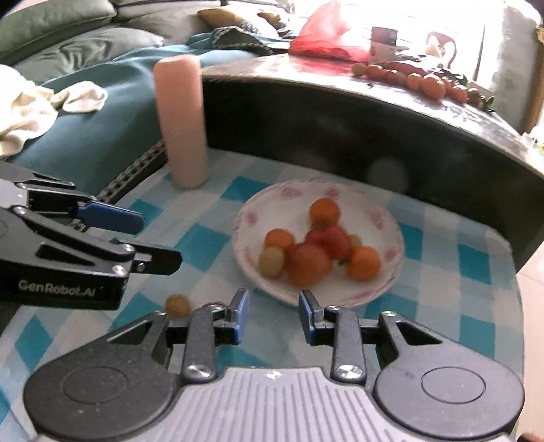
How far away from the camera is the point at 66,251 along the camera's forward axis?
0.256 ft

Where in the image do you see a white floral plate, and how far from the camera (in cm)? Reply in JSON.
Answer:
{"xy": [385, 217], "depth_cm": 27.9}

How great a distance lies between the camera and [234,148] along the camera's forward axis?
43.0 centimetres

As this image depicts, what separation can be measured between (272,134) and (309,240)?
0.655 ft

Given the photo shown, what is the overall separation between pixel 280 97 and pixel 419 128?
0.617 ft

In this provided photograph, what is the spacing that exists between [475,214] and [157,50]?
762 mm

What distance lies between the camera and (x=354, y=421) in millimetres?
35

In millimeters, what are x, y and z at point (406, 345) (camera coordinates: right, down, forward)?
(39, 35, 60)

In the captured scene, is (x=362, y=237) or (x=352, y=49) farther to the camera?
(x=352, y=49)

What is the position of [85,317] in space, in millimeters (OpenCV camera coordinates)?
(-203, 101, 208)

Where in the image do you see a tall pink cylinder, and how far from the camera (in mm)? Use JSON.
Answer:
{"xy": [182, 124], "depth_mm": 291}

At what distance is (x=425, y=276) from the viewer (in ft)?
0.825

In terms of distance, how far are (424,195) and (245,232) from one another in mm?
258

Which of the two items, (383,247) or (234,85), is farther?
(234,85)

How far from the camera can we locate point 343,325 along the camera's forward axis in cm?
8.3

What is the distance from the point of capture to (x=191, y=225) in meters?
0.311

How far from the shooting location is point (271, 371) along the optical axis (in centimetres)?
5.2

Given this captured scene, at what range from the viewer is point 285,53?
70.3cm
